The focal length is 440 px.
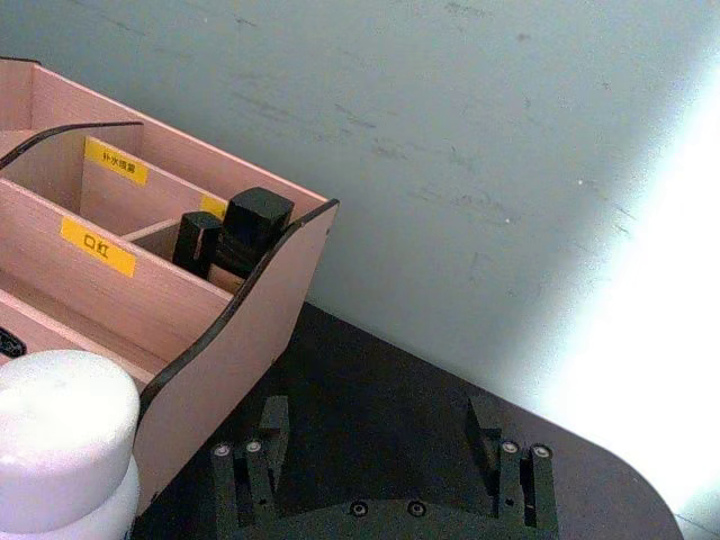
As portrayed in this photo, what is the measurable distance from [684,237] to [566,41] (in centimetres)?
18.0

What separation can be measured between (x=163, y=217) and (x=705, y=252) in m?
0.41

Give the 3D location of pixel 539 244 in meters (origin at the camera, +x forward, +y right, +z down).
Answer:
(0.381, 0.157, -0.022)

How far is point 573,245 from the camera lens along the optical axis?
37.4cm

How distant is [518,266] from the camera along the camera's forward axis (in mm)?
392

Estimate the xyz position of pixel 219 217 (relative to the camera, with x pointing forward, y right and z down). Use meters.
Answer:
(0.282, -0.087, -0.034)

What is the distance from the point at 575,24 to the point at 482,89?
7.6 centimetres

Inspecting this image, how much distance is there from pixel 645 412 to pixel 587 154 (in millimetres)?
245

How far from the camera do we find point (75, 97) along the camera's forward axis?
347mm

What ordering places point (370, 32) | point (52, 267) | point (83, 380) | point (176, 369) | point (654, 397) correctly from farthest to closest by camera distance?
point (654, 397), point (370, 32), point (52, 267), point (176, 369), point (83, 380)

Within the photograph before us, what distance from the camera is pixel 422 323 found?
1.437 ft

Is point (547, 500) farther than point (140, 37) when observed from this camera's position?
No

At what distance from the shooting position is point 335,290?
45.3cm

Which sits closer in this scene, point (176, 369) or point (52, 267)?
point (176, 369)

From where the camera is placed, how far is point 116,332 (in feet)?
0.85

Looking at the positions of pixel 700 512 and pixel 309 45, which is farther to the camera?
pixel 700 512

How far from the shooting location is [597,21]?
0.32 metres

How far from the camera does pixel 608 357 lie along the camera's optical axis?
39.8 centimetres

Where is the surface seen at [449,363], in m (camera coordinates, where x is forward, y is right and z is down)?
(0.446, 0.093, 0.094)

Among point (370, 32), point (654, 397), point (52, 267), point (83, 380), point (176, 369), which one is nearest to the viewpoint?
point (83, 380)

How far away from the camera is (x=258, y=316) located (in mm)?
260

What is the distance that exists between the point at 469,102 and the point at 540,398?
28.4cm

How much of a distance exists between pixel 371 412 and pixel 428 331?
4.85 inches
